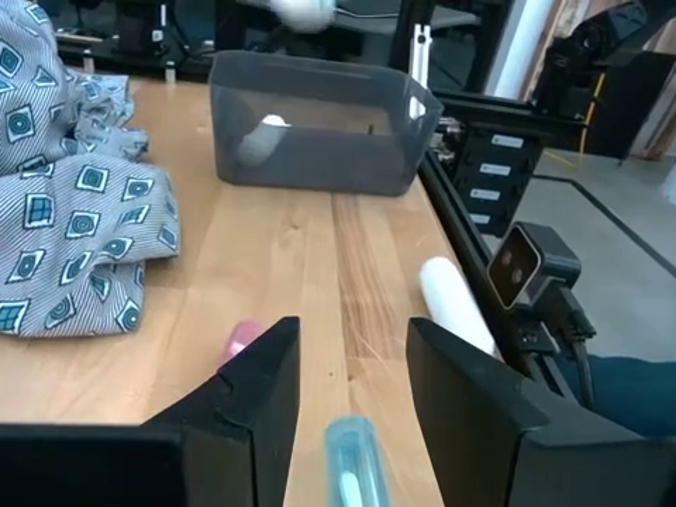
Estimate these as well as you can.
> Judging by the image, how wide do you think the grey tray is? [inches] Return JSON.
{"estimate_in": 6.5}
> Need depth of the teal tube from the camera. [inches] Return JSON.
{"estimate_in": 7.0}
